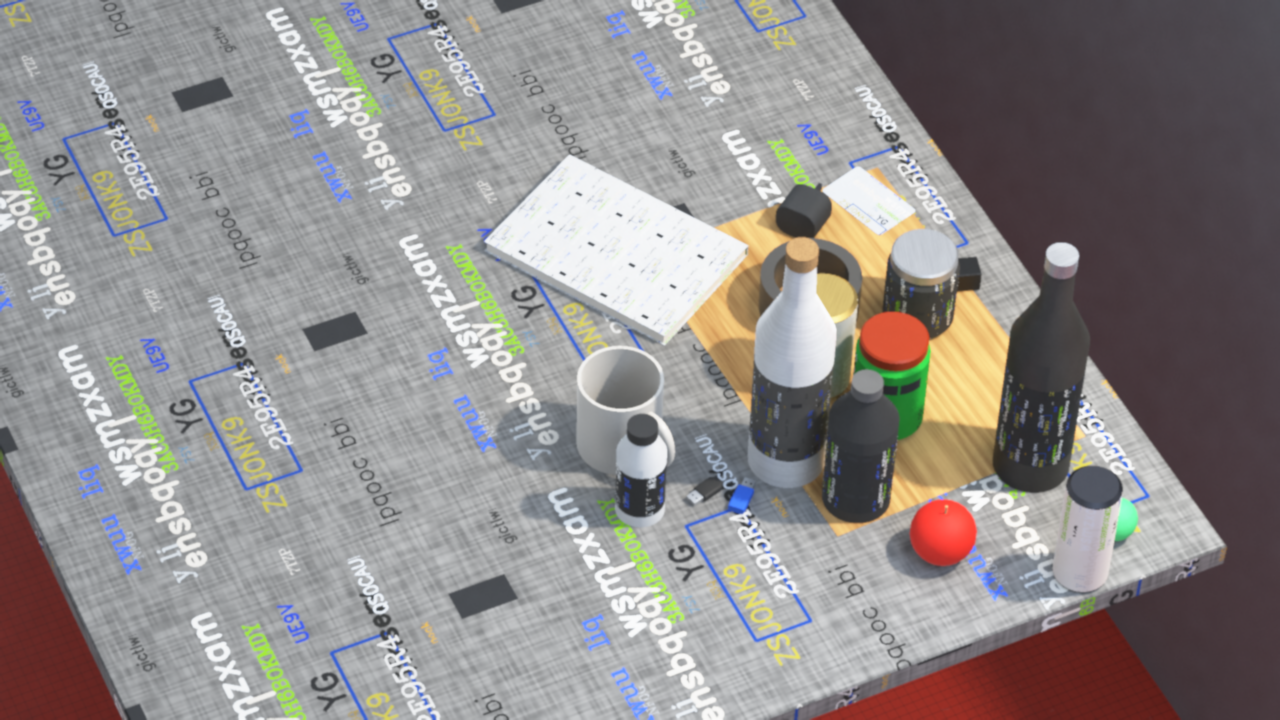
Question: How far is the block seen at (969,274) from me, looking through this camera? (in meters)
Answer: I'd estimate 3.93 metres.

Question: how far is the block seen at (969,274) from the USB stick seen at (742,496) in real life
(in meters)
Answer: I'd say 0.37 metres.

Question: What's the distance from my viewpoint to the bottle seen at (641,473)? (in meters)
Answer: 3.68 metres.

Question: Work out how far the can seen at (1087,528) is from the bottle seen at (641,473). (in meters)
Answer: Just about 0.42 metres.

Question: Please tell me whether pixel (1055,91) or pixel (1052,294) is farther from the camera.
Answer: Pixel (1055,91) is the farther one.

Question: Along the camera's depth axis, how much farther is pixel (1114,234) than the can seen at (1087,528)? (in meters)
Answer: Approximately 0.89 metres.

